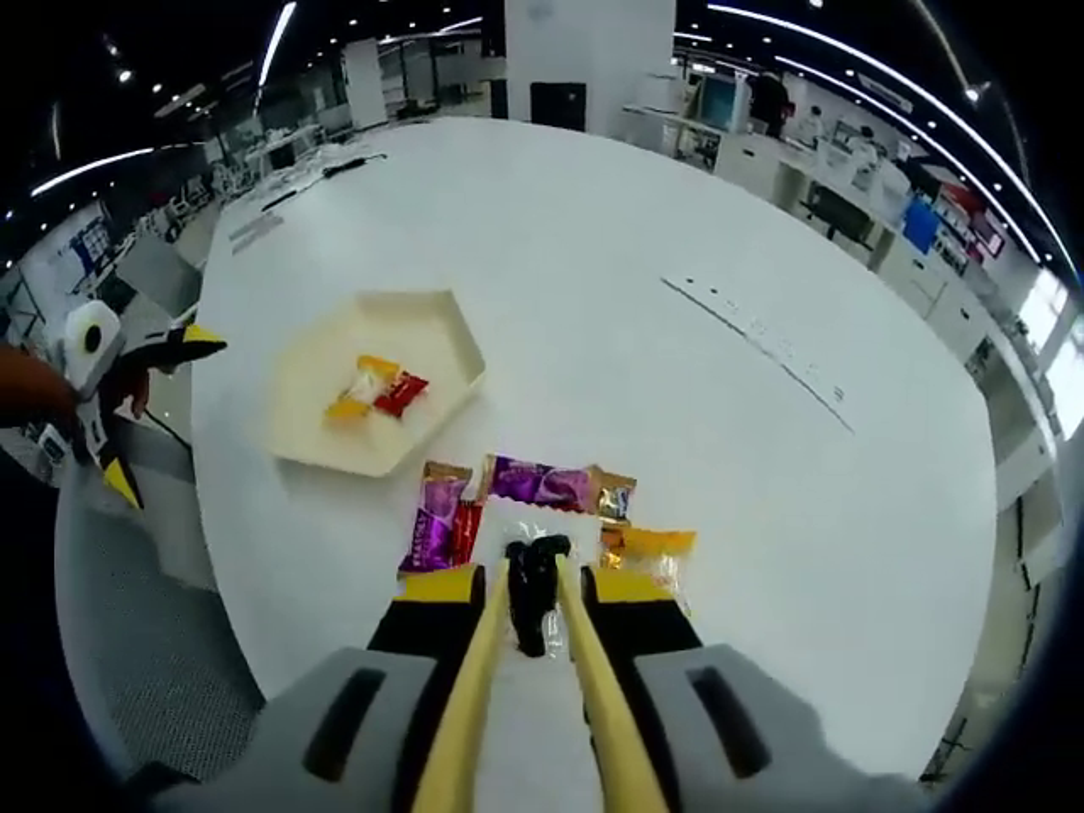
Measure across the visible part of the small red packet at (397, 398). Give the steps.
Real size ~ 4.2 cm
Edge pixels: (384, 412), (419, 377)
Apparent size = sqrt((419 - 384)**2 + (412 - 377)**2) = 49 px
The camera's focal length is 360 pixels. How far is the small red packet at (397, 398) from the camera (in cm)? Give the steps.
Depth = focal length * real size / apparent size = 360 * 4.2 / 49 = 30.9 cm
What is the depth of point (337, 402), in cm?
26.6
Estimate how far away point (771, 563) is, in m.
0.209
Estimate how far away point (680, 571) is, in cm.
19.9
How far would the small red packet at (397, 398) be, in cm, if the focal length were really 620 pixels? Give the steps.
Depth = focal length * real size / apparent size = 620 * 4.2 / 49 = 53.1 cm
